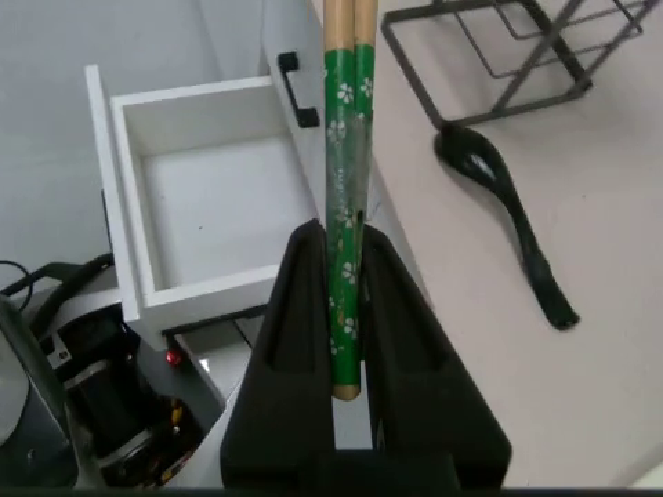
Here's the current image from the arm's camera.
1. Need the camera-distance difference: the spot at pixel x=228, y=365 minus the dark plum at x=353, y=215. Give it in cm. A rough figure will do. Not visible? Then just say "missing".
missing
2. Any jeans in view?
no
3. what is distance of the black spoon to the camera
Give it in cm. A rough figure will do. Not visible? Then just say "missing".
The depth is 32 cm.
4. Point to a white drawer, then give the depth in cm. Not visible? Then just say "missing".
x=199, y=193, 75 cm
